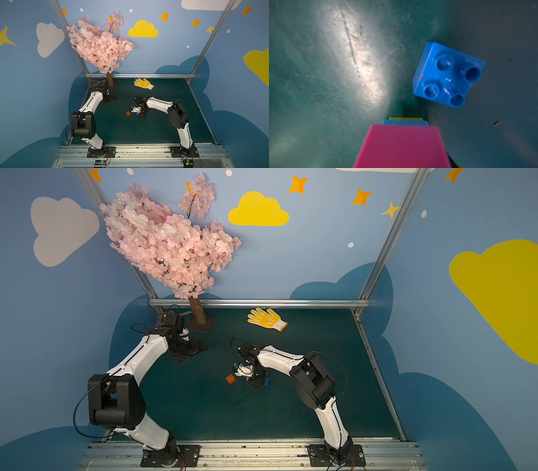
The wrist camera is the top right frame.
1. am i left of the dark blue brick at pixel (x=448, y=75)
yes
2. In this picture, how far from the camera is the dark blue brick at pixel (x=448, y=75), in millimeters? Roughly is fine. Don't use digits.
fifty-four millimetres
3. How far do you have to raise or lower the gripper, in its own frame, to point straight at the dark blue brick at pixel (x=448, y=75), in millimeters? Roughly is fine. Don't use digits.
up: sixty-seven millimetres
